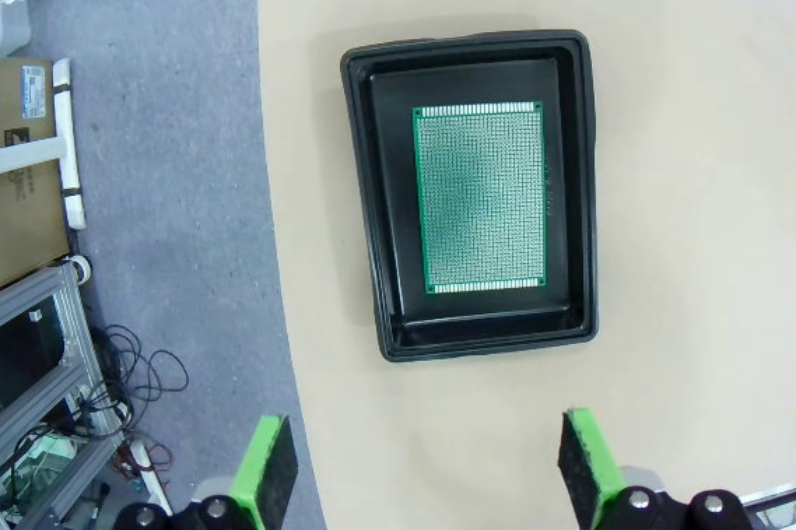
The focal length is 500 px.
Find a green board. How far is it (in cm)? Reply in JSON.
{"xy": [481, 197], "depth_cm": 31.1}
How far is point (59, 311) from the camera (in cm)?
112.7
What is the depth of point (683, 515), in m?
0.10
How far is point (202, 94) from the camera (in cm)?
111.6
